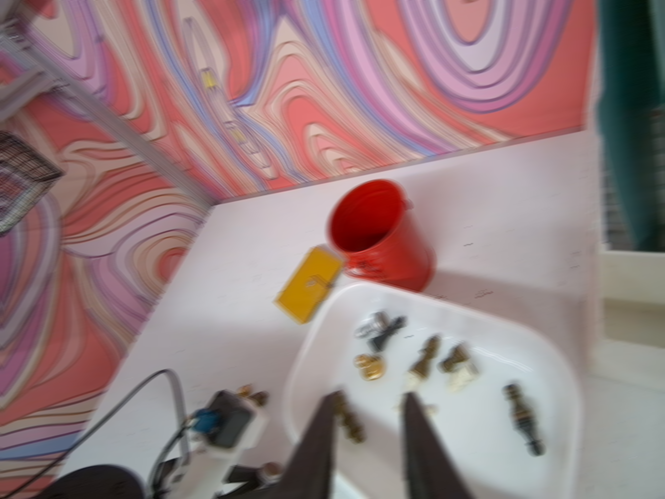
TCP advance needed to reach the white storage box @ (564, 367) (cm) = 9
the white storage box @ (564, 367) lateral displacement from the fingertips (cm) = 14 to the right
